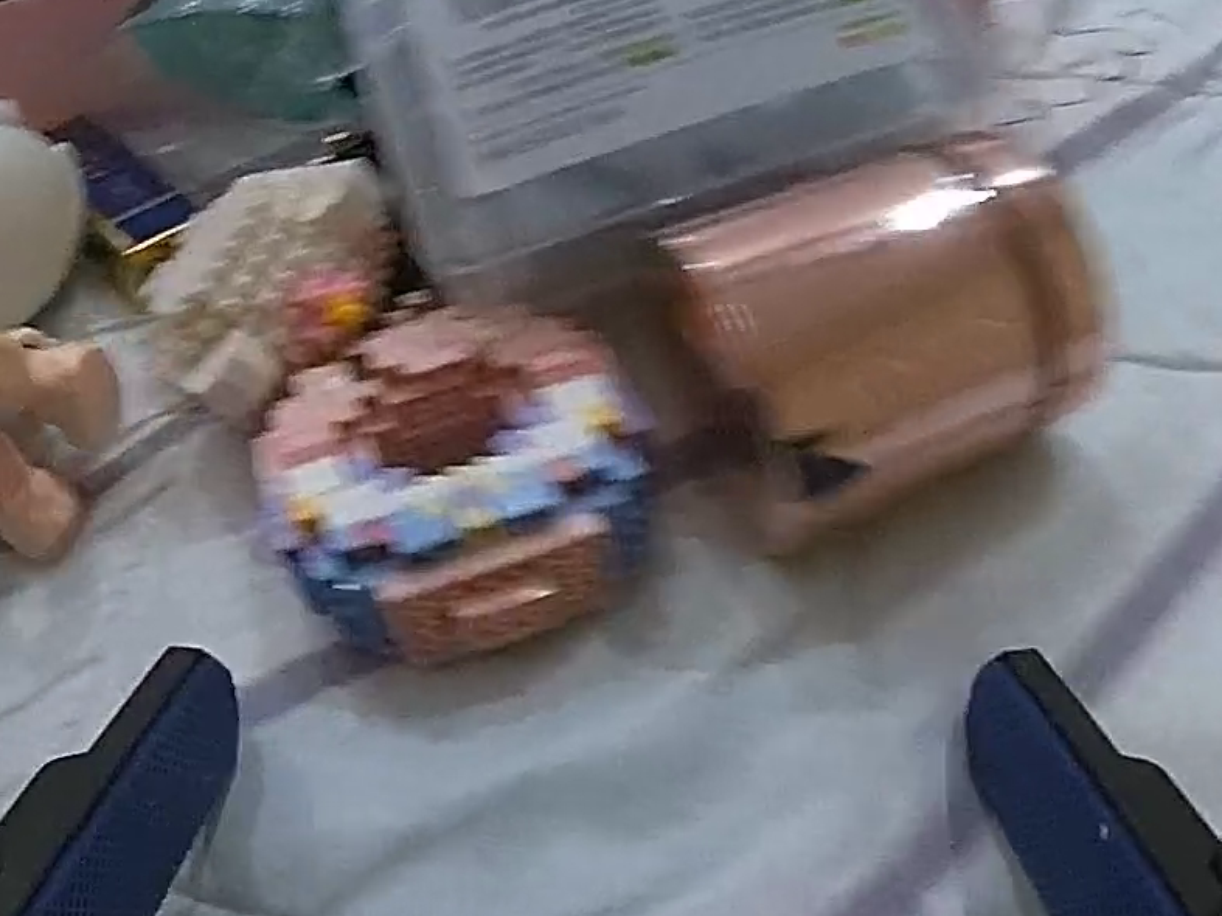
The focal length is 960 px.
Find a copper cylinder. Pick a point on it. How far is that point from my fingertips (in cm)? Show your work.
Where the fingertips would meet: at (603, 664), depth ≈ 12.9 cm
Copper cylinder: at (904, 312), depth ≈ 11.1 cm
Forward = object depth − fingertip depth = 11.1 − 12.9 = -1.8 cm
Right of the fingertips ≈ 3.6 cm
Down from the fingertips ≈ -4.7 cm
Total distance = √(forward² + right² + down²) = √((-1.8)² + 3.6² + (-4.7)²) = 6.2 cm
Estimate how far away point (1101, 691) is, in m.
0.11
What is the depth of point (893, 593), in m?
0.12
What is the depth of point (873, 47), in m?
0.13
